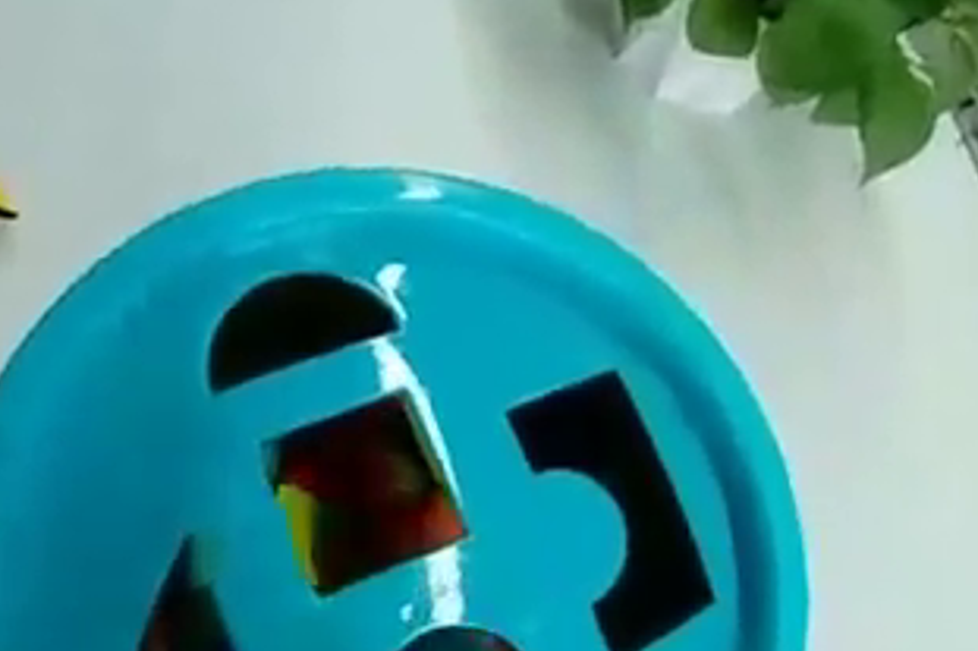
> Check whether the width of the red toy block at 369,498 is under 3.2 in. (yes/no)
Yes
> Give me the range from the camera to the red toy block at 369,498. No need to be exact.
The camera is 0.14 m from the red toy block at 369,498.
